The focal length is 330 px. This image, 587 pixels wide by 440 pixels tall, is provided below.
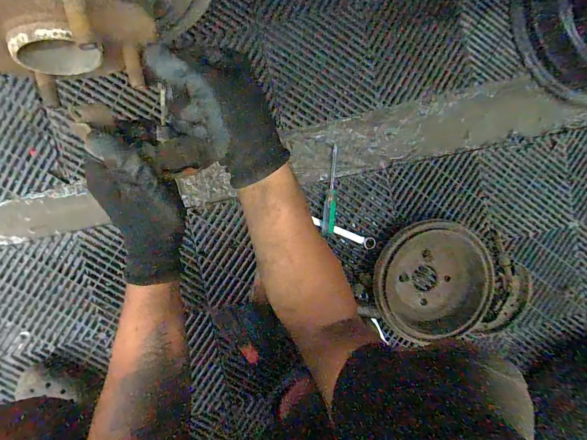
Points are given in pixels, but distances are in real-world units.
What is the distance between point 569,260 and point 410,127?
0.441 metres

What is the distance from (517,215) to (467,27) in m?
0.403

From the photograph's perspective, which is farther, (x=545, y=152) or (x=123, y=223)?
(x=545, y=152)

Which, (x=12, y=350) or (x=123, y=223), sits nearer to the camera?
(x=123, y=223)

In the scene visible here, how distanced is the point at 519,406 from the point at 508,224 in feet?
1.173

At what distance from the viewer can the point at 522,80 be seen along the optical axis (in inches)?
26.39

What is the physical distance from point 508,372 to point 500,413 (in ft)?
0.264

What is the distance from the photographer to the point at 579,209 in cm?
68.2

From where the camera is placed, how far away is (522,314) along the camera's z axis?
0.678 m

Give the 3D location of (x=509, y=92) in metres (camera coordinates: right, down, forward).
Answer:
(0.464, -0.273, 0.701)

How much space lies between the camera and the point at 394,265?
2.170 feet

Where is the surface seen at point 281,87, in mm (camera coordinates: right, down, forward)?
(-24, -260, 639)

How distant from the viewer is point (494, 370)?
661 mm

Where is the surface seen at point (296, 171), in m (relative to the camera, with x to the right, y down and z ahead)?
(0.006, -0.098, 0.652)

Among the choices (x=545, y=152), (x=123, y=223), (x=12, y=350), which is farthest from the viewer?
(x=545, y=152)

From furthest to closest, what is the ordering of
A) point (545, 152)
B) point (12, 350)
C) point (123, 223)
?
point (545, 152)
point (12, 350)
point (123, 223)

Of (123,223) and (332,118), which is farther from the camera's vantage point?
(332,118)

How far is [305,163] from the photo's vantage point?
25.92 inches

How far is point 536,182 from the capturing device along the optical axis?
2.235 feet

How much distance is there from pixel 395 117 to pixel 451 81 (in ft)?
0.437

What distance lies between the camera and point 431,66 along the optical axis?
653 millimetres

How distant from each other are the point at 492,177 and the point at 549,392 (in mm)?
440

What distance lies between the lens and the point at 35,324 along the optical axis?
613 mm
